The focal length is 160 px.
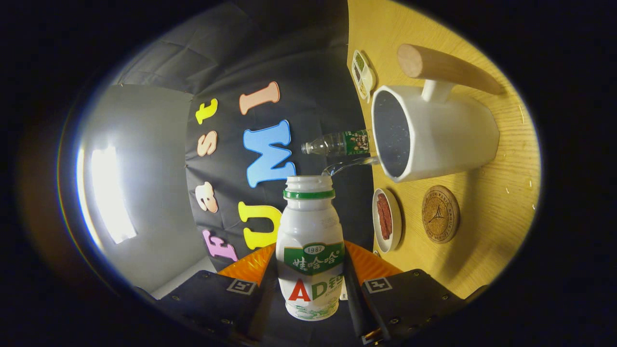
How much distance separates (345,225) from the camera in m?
0.761

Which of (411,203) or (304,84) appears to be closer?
(411,203)

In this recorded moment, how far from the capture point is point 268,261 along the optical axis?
0.321 ft

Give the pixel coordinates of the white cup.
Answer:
(434,132)

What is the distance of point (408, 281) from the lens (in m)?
0.056

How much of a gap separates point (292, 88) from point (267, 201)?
0.763 metres

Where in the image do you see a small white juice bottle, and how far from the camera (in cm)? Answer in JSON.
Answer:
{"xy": [310, 241], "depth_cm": 9.7}

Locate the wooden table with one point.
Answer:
[487,232]

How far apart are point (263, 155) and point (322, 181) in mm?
792

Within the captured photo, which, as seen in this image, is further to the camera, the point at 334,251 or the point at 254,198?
the point at 254,198

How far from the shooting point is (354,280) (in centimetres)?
7.6

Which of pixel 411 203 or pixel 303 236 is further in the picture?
pixel 411 203

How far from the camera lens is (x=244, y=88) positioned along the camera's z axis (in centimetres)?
83.2

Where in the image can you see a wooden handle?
[446, 67]

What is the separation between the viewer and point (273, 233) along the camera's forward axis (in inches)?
32.99

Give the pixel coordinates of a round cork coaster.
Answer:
[440, 214]

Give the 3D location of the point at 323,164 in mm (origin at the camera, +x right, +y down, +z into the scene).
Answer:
(53, -89, 779)

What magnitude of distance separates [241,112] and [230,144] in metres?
0.245

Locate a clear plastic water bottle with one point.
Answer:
[337,143]

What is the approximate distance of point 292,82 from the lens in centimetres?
78.0

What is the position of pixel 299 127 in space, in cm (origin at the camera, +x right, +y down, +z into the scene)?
(-7.1, -31.7, 79.5)

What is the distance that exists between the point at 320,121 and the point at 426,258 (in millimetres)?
791

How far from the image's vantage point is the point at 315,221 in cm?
10.3
